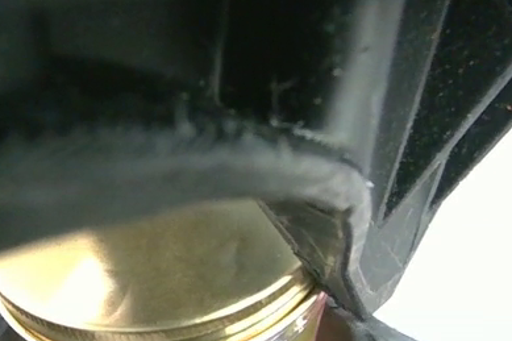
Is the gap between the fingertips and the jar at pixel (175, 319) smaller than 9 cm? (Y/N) Y
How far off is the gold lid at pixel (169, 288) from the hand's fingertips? around 5.5 cm
